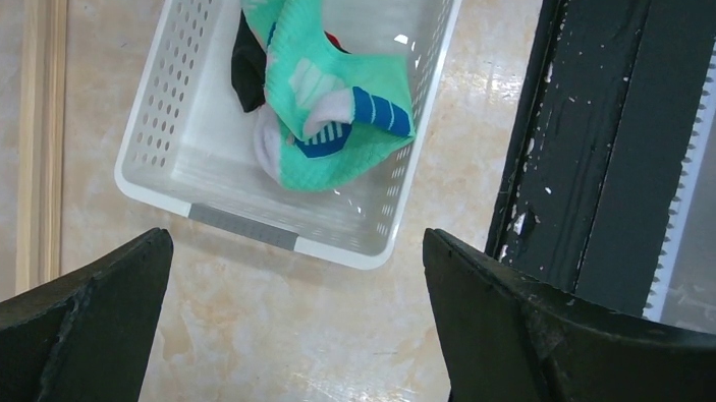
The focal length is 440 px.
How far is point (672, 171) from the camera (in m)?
0.345
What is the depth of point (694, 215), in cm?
34.5
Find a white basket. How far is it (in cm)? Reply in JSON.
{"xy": [187, 169], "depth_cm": 39.9}
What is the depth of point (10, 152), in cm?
42.8
